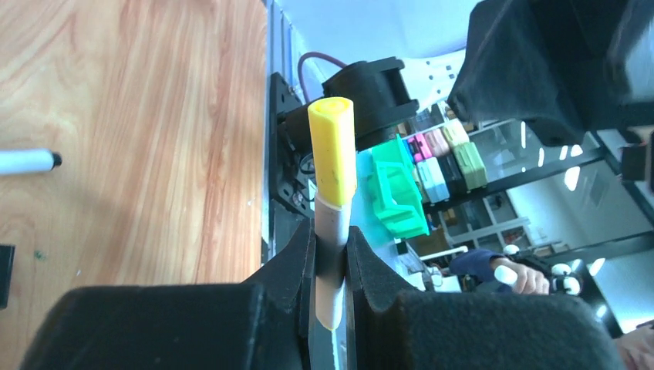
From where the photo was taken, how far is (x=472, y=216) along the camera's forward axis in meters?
4.33

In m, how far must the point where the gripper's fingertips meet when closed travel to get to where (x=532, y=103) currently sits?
0.11

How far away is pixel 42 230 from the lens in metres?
0.14

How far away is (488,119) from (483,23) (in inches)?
1.79

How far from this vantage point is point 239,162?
1.005 feet

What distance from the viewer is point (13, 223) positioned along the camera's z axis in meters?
0.14

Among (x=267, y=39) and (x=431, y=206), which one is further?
(x=431, y=206)

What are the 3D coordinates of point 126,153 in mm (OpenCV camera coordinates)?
(-123, -21, 198)

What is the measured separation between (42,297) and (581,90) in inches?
10.77

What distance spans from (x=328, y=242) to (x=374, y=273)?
0.093 feet

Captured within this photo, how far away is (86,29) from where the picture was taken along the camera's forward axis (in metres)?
0.20

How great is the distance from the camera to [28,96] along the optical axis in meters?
0.16

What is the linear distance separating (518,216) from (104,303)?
4.71m

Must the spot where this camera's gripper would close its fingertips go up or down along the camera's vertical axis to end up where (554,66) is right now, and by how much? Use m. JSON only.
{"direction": "up", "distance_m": 0.080}

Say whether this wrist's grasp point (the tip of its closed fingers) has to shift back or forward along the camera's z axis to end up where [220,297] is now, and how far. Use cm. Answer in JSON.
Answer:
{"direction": "back", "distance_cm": 11.6}

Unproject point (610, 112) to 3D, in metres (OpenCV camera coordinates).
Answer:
(0.150, -0.041, 0.178)

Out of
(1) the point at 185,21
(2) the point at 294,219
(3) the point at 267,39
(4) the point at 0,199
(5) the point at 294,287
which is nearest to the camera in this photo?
(5) the point at 294,287

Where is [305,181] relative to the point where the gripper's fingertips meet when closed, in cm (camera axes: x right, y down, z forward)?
(-3.2, -2.7, 25.5)

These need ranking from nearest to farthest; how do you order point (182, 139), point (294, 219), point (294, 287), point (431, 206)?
1. point (294, 287)
2. point (182, 139)
3. point (294, 219)
4. point (431, 206)

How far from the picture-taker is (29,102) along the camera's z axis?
0.16 metres

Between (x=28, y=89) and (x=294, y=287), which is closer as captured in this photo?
(x=294, y=287)

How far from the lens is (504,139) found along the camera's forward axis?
160.08 inches

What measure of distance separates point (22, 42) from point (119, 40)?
0.209 ft

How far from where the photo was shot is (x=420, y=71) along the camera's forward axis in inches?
14.25

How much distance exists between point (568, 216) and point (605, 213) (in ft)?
1.13

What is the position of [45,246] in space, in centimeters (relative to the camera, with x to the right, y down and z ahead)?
(-12.6, 2.5, 14.4)
